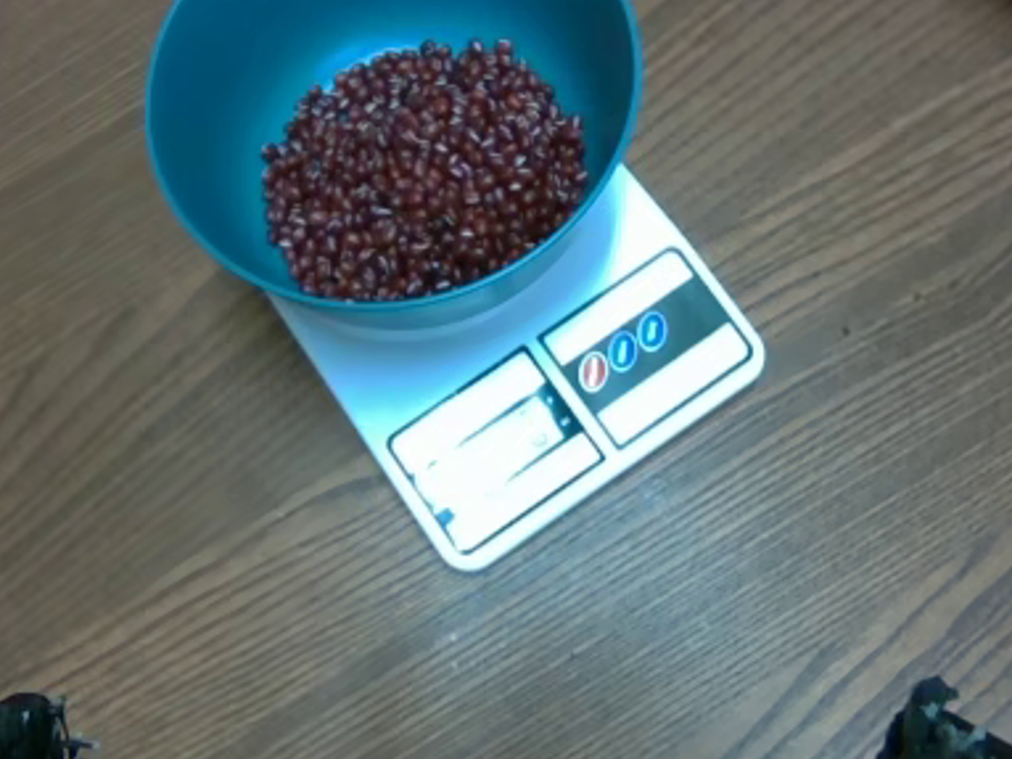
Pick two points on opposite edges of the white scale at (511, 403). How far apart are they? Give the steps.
Physical size: about 15.3 cm
Opposite edges: (365, 443), (679, 233)
Apparent size = sqrt((679 - 365)^2 + (443 - 233)^2) = 378 px
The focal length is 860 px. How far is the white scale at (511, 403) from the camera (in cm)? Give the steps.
Depth = focal length * physical size / apparent size = 860 * 15.3 / 378 = 34.8 cm
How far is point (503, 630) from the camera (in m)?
0.340
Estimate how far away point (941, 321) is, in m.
0.353
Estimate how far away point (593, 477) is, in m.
0.337
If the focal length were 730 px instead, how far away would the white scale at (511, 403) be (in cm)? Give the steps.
Depth = focal length * physical size / apparent size = 730 * 15.3 / 378 = 29.5 cm
